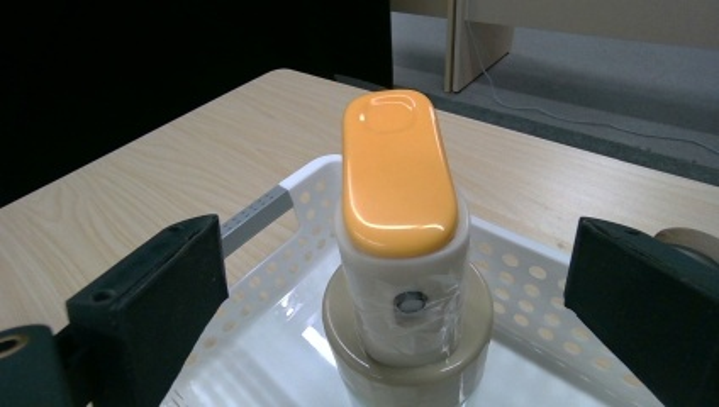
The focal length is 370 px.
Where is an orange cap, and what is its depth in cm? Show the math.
Position in the image: (397, 192)
Endpoints: (343, 173), (450, 173)
Span in the image = 450 - 343 = 107 px
Real span ≈ 2.6 cm
Distance from the camera = focal length × real span / span in the image = 370 × 2.6 / 107 = 9.0 cm
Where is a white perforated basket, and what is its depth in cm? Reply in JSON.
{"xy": [260, 362], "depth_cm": 23.1}
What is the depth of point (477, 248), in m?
0.203
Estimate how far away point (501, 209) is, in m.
0.307
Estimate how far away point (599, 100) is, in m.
1.603
